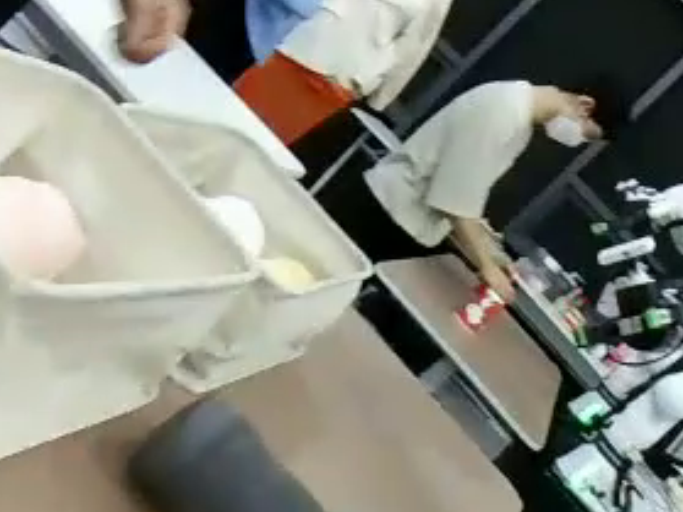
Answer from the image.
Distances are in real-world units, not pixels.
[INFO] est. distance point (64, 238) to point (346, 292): 328 mm
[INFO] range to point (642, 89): 4093 mm
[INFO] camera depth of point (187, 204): 637 mm
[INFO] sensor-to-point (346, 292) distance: 867 mm
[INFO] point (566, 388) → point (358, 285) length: 2325 mm
